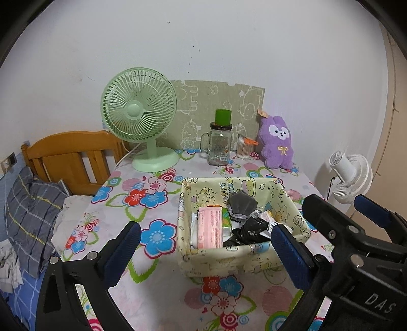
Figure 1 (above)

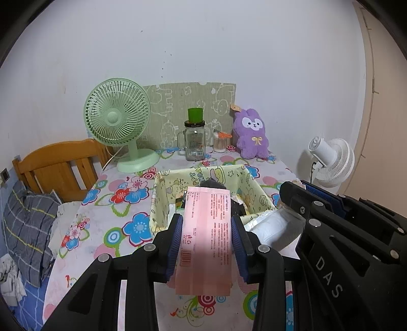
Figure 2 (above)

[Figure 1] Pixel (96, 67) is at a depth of 406 mm.
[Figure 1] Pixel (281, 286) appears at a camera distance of 200 mm.
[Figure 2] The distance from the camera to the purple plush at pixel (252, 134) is 566 mm.
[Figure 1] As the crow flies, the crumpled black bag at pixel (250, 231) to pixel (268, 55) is 627 mm.
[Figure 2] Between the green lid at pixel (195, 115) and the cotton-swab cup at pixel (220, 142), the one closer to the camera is the green lid.
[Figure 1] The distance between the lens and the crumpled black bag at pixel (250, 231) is 218 mm.
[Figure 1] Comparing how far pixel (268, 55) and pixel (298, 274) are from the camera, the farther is pixel (268, 55).
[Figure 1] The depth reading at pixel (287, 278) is 212 mm.
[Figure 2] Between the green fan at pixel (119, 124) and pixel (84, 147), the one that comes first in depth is the green fan at pixel (119, 124).
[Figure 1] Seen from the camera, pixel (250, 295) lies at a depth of 193 mm.
